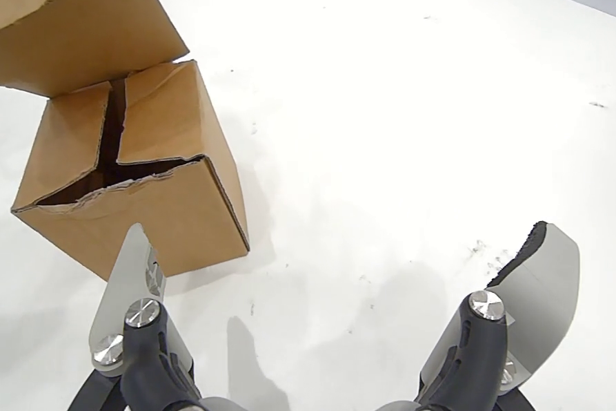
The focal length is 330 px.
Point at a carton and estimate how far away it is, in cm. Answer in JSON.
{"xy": [70, 25], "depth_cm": 12.0}
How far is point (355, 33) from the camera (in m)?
0.322
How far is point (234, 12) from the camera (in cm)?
37.7
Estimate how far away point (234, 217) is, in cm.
17.1
